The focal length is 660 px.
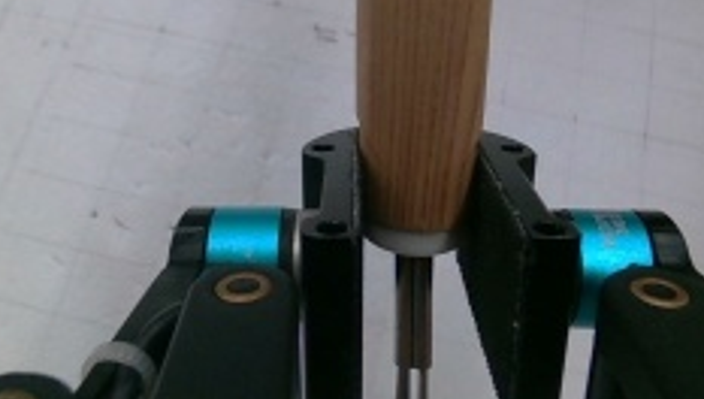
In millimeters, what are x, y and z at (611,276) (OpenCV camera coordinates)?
(29, 9, 74)

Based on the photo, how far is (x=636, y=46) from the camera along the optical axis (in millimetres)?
228

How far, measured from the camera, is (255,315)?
0.220 feet

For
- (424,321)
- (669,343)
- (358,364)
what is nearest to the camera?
(669,343)

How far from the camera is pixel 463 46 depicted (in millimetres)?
86

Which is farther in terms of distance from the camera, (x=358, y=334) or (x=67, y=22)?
(x=67, y=22)

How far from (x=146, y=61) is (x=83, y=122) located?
0.096 feet

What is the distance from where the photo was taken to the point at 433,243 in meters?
0.099

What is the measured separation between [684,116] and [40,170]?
21.3 centimetres

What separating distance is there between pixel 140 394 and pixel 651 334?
5.0 cm

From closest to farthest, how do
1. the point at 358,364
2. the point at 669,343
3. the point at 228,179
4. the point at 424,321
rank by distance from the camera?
the point at 669,343
the point at 358,364
the point at 424,321
the point at 228,179

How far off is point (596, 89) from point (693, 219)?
0.052m

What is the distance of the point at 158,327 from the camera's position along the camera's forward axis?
7.3 centimetres

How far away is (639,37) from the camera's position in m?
0.229

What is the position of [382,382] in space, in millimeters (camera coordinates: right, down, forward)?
(9, 52, 190)

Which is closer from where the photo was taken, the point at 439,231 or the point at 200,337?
the point at 200,337

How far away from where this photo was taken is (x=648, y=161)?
214mm

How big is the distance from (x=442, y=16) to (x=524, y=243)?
0.031 meters

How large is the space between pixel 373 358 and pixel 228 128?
0.086 metres

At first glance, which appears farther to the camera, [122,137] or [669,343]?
[122,137]

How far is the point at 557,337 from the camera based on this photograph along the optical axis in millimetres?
80

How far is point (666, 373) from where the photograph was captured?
0.194ft

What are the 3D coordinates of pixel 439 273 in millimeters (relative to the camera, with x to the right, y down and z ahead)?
(27, 22, 201)
